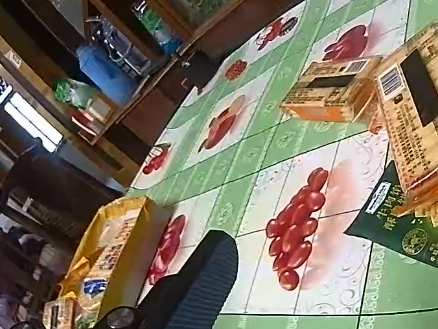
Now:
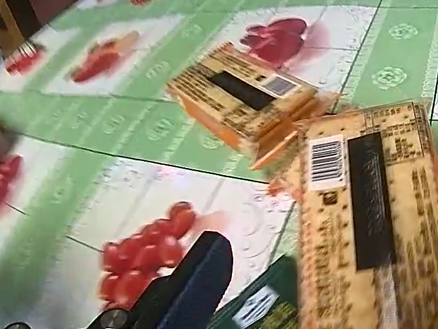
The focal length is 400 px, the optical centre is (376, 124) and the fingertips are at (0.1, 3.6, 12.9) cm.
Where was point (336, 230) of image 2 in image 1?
[406, 113]
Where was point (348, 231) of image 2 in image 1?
[413, 110]
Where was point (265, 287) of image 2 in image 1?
[381, 183]
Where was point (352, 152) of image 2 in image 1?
[404, 69]
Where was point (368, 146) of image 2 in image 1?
[413, 61]
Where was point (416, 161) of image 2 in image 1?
out of view
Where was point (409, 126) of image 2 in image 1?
[433, 36]
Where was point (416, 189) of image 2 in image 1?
out of view
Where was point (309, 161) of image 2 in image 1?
[381, 87]
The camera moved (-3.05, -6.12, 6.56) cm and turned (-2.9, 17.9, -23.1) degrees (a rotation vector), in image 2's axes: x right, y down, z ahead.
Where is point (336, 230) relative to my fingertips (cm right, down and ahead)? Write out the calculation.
In image 1: (406, 113)
Lens distortion: small
With the camera's turn undone = (406, 113) rotated by (2.9, -17.9, 23.1) degrees = (289, 80)
Parallax in y = 80 − 230 = -150 px
Pixels from centre = 80 − 124 = -44 px
Depth = (focal length × move down − pixels from centre × move ahead) ÷ parallax = (400 × (-6.12) − (-44) × 6.56) ÷ (-150) = (-2448 − (-288.64)) ÷ (-150) = -2159.36 ÷ (-150) = 14.4 cm
Right of the camera = (x − centre x) × depth ÷ focal length = (336 − 376) × 14.4 ÷ 400 = -1.4 cm
Down from the camera = (y − centre y) × depth ÷ focal length = (230 − 124) × 14.4 ÷ 400 = 3.8 cm
Offset = (right, down, depth) − fingertips = (-1.4, 3.8, 14.4) − (0.1, 3.6, 12.9) = (-1.5, 0.2, 1.5) cm
Between the fingers? maybe
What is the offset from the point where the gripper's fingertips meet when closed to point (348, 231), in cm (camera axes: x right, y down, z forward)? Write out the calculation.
In image 1: (413, 110)
Lens distortion: small
With the camera's turn undone = (413, 110) rotated by (2.9, -17.9, 23.1) degrees = (297, 80)
Parallax in y = 80 − 231 = -151 px
Pixels from centre = 80 − 124 = -44 px
Depth = (focal length × move down − pixels from centre × move ahead) ÷ parallax = (400 × (-6.12) − (-44) × 6.56) ÷ (-151) = (-2448 − (-288.64)) ÷ (-151) = -2159.36 ÷ (-151) = 14.3 cm
Right of the camera = (x − centre x) × depth ÷ focal length = (348 − 376) × 14.3 ÷ 400 = -1.0 cm
Down from the camera = (y − centre y) × depth ÷ focal length = (231 − 124) × 14.3 ÷ 400 = 3.8 cm
Offset = (right, down, depth) − fingertips = (-1.0, 3.8, 14.3) − (0.1, 3.6, 12.9) = (-1.1, 0.2, 1.4) cm
Between the fingers? maybe
